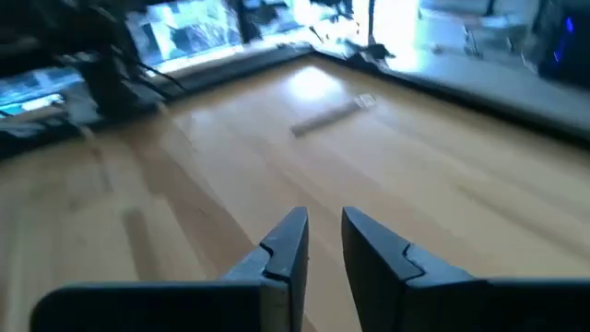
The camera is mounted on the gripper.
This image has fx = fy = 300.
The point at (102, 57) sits 41.1 cm from the camera.
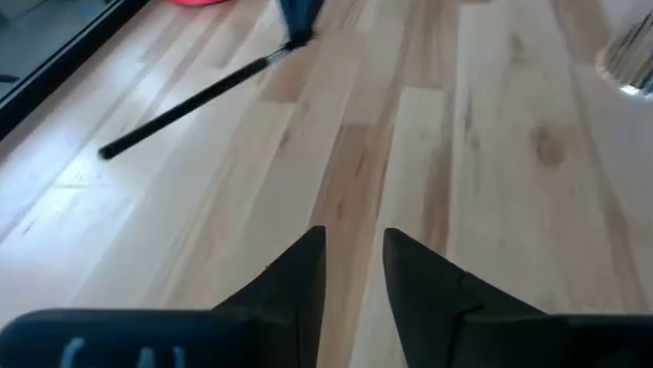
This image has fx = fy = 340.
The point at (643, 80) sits 24.9 cm from the camera.
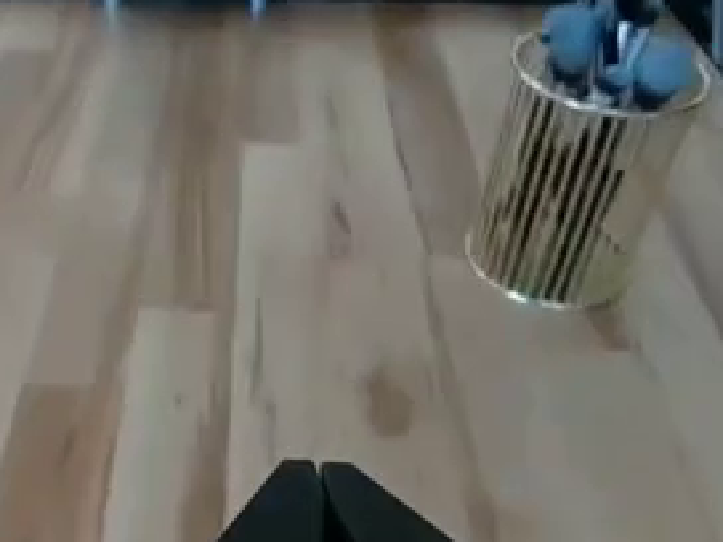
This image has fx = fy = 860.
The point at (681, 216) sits 48.6 cm from the camera.
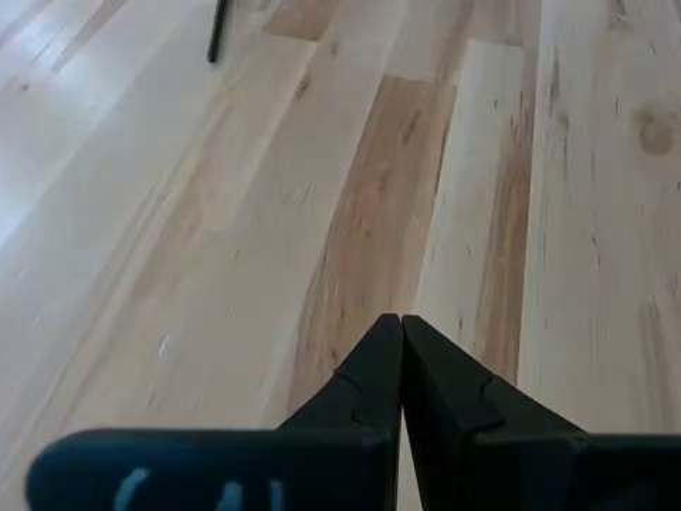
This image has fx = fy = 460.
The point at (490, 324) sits 18.3 cm from the camera.
